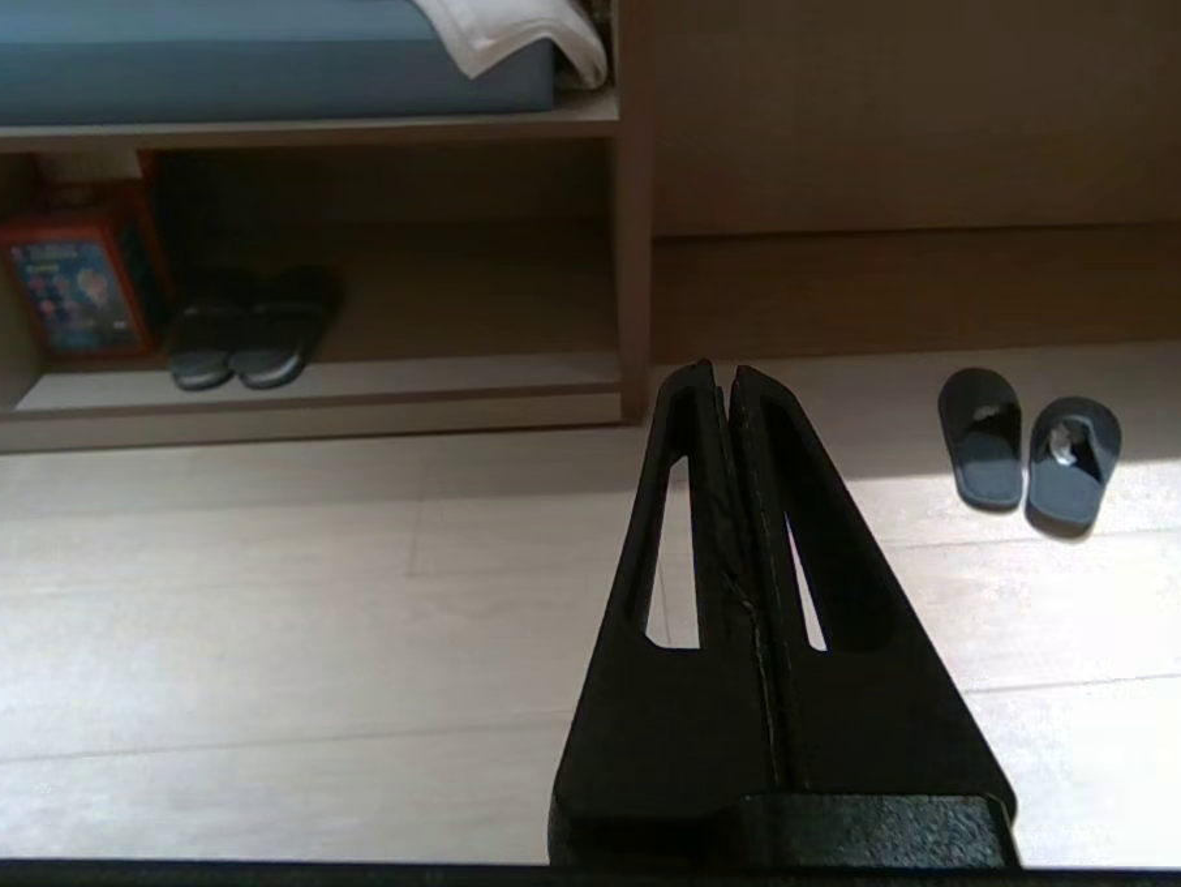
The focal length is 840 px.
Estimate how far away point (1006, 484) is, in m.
1.076
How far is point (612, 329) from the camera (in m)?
1.216
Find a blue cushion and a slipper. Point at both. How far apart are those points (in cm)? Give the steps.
Blue cushion: pixel (282, 41), depth ≈ 85.6 cm
Slipper: pixel (976, 395), depth ≈ 116.3 cm
Offset in the image plane ≈ 89.9 cm
Depth offset = 116.3 - 85.6 = 30.7 cm
Distance = √(offset in the image plane² + depth offset²) = √(89.9² + 30.7²) = 95.0 cm
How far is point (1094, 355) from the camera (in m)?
1.309
